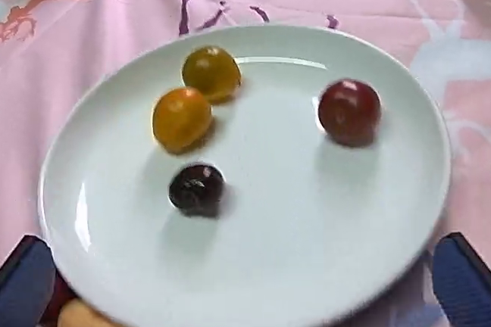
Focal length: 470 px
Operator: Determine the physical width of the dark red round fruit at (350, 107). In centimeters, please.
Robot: 4
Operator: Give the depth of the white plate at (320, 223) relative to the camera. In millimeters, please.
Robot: 262
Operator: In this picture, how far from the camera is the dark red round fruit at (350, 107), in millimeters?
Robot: 285
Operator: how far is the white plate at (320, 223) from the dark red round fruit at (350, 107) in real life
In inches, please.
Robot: 3
